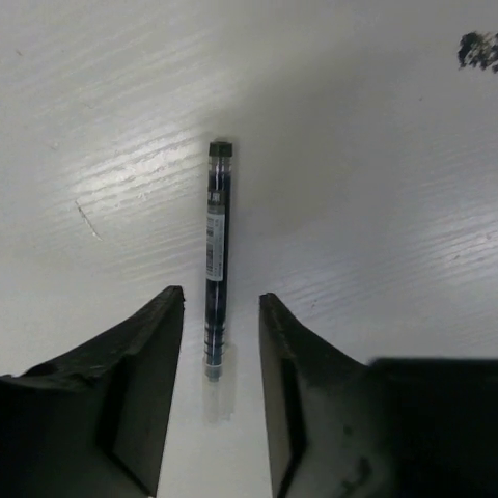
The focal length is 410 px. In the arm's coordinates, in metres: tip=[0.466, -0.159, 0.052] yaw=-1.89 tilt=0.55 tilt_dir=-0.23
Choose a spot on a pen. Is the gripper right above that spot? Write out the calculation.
Pen: at (220, 153)
Going straight down, the gripper lands at: (225, 270)
Offset right in the image ≈ -0.002 m
Offset up in the image ≈ 0.049 m
Image right, in the arm's axes = (cos(yaw), sin(yaw)) = (cos(-1.89), sin(-1.89)) = (-0.314, -0.949)
Image up, in the arm's axes = (-sin(yaw), cos(yaw)) = (0.949, -0.314)
Move = offset right * image right + offset up * image up = -0.002 * (-0.314, -0.949) + 0.049 * (0.949, -0.314) = (0.047, -0.013) m
Goal = tip + move = (0.466, -0.159) + (0.047, -0.013) = (0.513, -0.172) m
Distance to move = sqrt(0.047^2 + (-0.013)^2) = 0.049 m
Lined up (within 0.02 m)? 0.049 >= 0.02, so no
